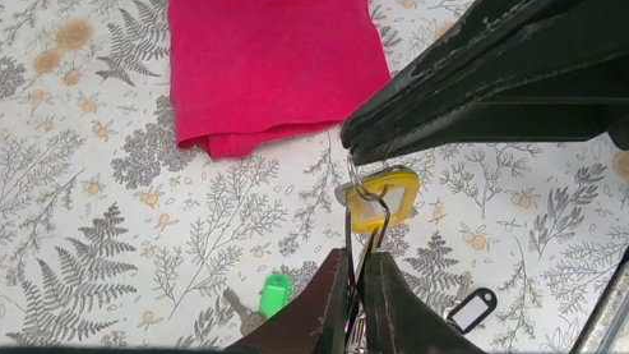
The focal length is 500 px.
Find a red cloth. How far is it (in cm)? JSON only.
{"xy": [277, 53], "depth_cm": 48.8}
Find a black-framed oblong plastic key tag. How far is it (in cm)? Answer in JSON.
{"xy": [470, 313], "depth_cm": 40.7}
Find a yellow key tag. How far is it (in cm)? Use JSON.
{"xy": [396, 185], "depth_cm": 15.3}
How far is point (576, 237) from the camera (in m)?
0.430
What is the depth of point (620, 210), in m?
0.438
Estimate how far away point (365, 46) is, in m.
0.491
